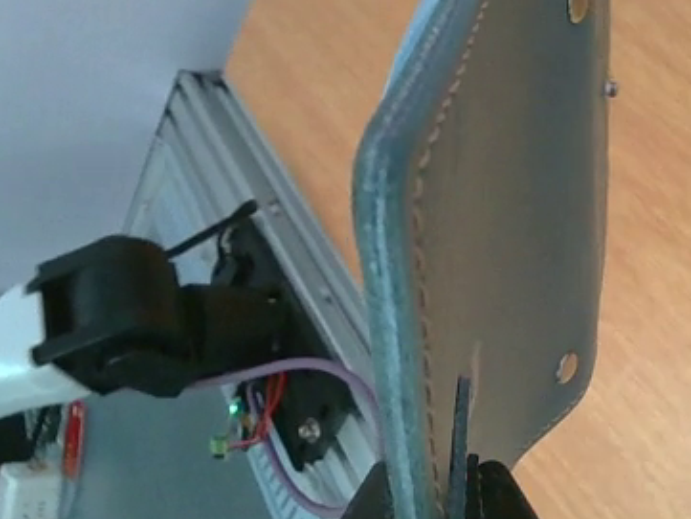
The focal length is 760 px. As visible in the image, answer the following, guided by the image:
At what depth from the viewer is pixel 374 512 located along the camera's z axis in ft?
0.250

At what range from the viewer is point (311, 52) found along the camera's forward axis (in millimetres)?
547

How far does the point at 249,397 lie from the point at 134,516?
0.282 m

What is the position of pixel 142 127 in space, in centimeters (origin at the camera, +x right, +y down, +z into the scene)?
(-19.7, -13.0, 76.2)

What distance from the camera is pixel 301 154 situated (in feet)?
1.789

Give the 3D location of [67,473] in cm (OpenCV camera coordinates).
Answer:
(-30.9, 24.0, 89.3)

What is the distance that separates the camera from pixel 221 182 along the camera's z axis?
2.107ft

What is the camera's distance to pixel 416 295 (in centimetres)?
7.4

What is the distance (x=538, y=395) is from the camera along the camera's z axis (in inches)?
5.81

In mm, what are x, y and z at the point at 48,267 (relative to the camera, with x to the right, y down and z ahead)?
(-172, 4, 463)

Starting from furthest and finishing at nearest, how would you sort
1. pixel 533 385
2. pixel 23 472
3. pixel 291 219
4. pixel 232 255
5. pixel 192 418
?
pixel 23 472 → pixel 192 418 → pixel 232 255 → pixel 291 219 → pixel 533 385

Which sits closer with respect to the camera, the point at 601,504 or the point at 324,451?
the point at 601,504

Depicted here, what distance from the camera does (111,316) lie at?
43.5 cm

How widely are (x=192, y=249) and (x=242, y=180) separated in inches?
3.77

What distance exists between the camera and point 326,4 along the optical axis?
535mm

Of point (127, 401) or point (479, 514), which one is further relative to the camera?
point (127, 401)

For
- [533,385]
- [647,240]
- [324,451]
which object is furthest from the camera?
[324,451]

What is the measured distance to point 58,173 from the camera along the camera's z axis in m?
0.759

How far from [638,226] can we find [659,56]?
74 mm

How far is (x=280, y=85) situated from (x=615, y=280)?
1.128 ft

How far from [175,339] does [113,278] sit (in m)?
0.049

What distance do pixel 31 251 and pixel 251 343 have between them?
0.401 m
